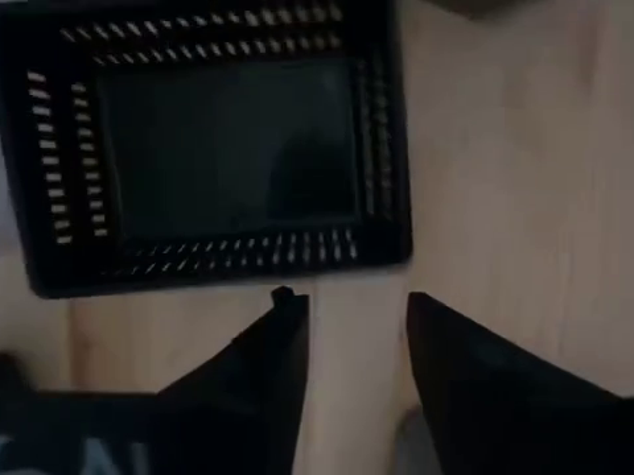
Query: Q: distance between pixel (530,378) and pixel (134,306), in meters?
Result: Around 0.213 m
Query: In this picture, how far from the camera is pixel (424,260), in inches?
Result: Around 9.1 in
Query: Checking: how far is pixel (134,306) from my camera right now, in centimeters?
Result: Around 23.1 cm
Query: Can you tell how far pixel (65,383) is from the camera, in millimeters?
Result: Around 238 mm
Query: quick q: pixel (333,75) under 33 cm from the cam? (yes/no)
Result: Yes
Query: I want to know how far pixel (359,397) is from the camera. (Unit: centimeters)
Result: Around 24.2 cm
